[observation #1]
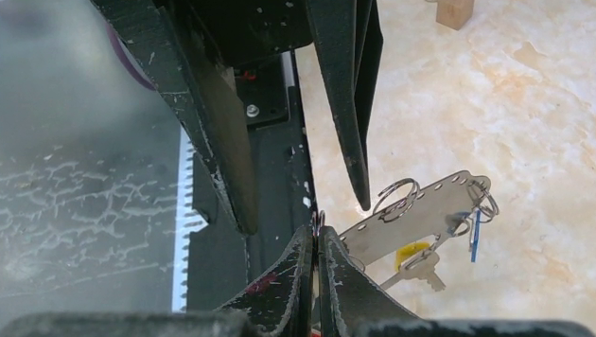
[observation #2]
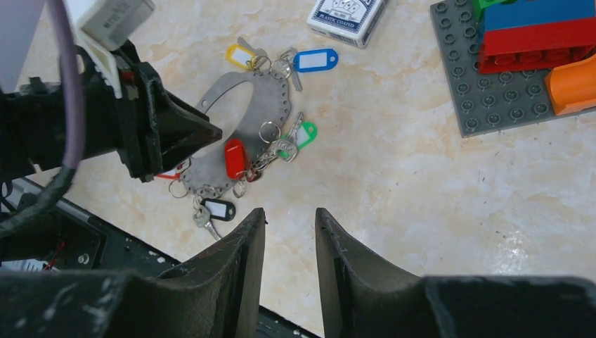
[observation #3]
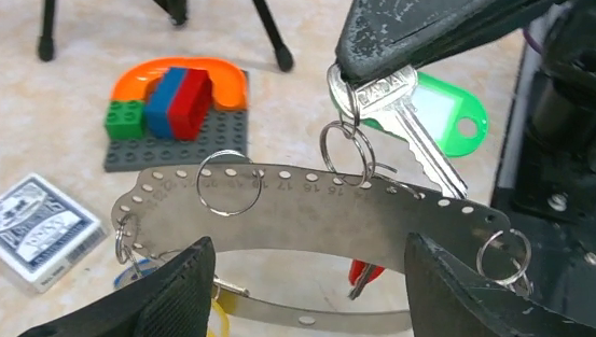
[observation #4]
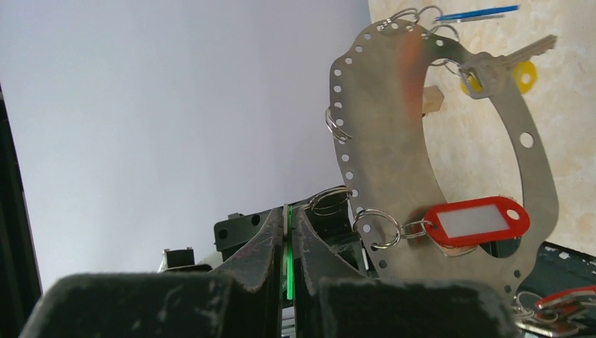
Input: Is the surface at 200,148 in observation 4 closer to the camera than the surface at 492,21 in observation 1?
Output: No
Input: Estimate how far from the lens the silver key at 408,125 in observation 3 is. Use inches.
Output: 5.2 inches
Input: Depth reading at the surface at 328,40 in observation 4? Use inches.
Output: 30.5 inches
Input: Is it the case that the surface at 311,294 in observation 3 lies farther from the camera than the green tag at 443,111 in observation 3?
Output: Yes
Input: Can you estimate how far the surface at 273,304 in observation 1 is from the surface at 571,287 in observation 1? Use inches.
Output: 12.0 inches
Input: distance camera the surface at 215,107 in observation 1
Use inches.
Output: 5.5 inches
